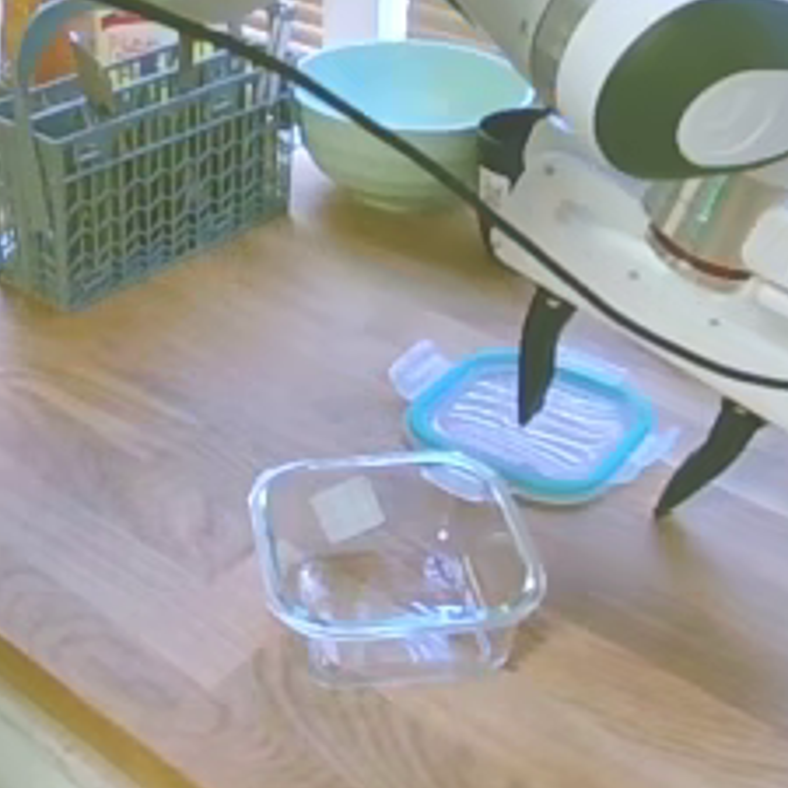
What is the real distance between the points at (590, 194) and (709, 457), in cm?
14.8
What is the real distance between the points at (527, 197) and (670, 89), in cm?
19.5
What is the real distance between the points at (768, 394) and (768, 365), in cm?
1.5
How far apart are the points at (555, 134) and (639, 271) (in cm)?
7.9
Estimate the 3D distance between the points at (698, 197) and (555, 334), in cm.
14.2
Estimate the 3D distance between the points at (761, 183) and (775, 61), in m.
0.099
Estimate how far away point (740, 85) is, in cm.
50.4
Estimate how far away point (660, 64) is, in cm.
49.8
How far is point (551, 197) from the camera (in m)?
0.685
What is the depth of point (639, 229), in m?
0.661
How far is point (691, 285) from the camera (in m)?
0.658
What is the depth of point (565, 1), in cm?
52.6
